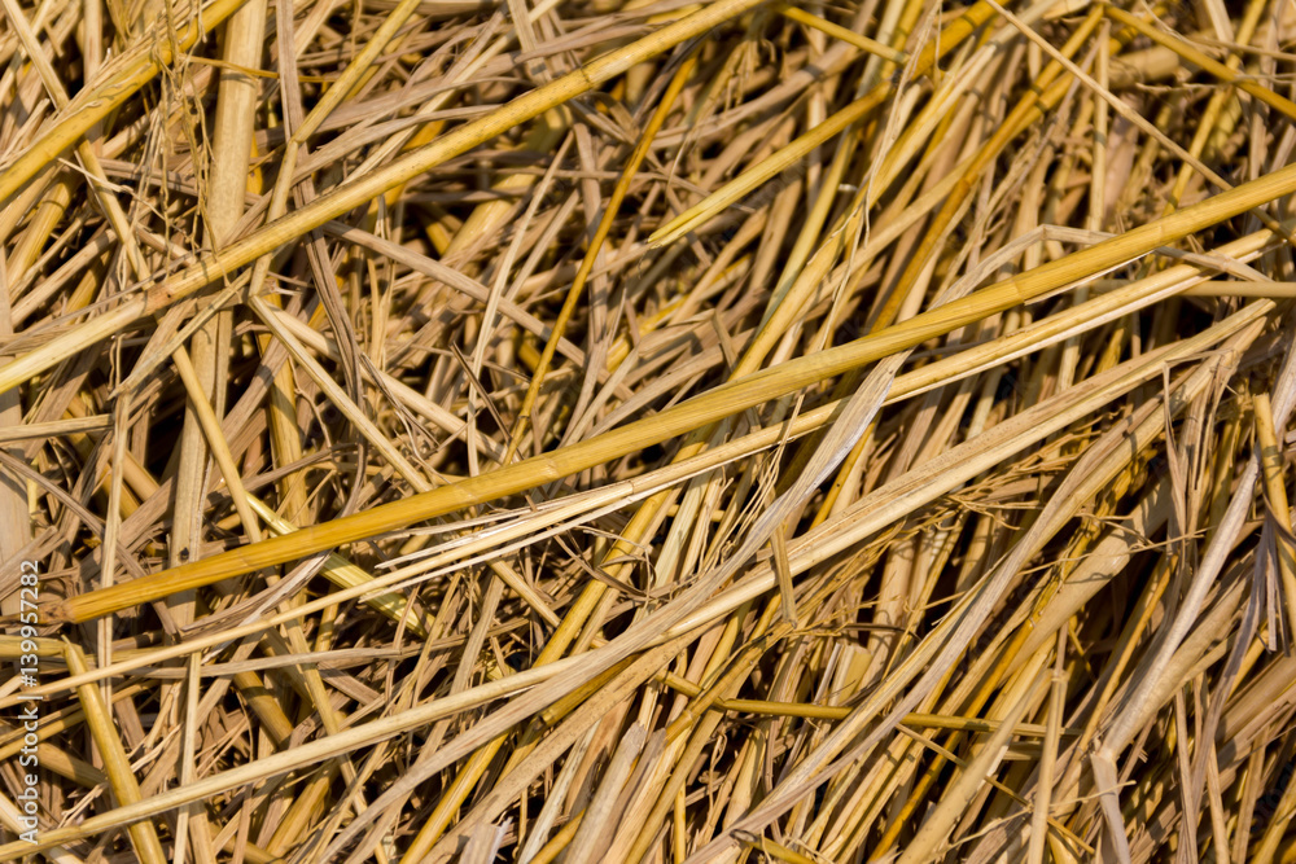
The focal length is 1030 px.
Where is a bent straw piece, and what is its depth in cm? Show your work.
Pixel: (594, 249)
Endpoints: (500, 463), (695, 51)
Size in pixels = √((695 − 500)² + (463 − 51)²) = 456 px
Actual size ≈ 6.8 cm
Distance = focal length × actual size / size in pixels = 1030 × 6.8 / 456 = 15.4 cm
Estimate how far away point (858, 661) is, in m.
0.15
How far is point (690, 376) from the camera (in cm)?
15.7
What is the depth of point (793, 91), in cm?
17.1
